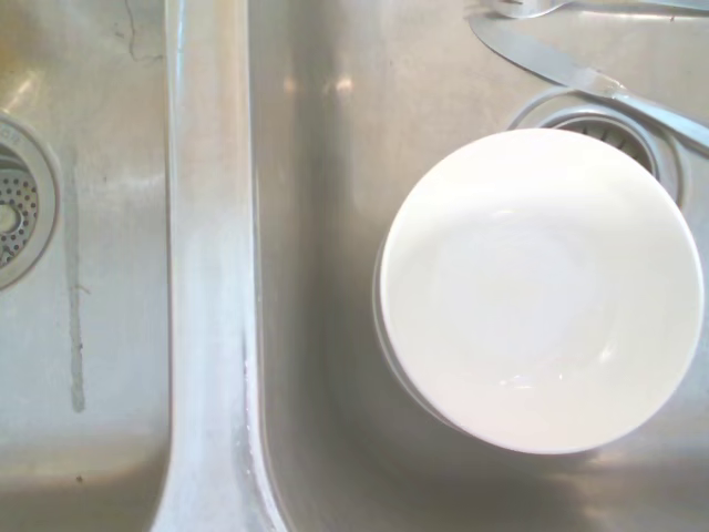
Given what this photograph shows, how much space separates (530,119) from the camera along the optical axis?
1.458 ft

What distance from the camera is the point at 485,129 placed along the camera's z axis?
444mm

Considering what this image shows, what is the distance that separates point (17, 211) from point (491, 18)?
34.4 cm

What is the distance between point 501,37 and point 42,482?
423 millimetres

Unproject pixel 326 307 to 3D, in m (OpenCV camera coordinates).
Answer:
(-0.024, 0.024, 0.429)

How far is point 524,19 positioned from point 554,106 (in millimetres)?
61

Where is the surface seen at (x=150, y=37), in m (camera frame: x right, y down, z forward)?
(-0.145, -0.158, 0.454)

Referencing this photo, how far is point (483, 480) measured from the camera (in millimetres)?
436

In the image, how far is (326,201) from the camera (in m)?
0.429

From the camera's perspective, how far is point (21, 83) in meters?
0.454

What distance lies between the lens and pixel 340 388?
433mm

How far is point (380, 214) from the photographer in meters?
0.442

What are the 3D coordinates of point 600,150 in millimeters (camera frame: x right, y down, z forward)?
(116, -58, 326)

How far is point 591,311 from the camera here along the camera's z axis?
34.1 cm

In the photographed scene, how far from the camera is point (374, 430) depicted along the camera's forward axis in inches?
17.12
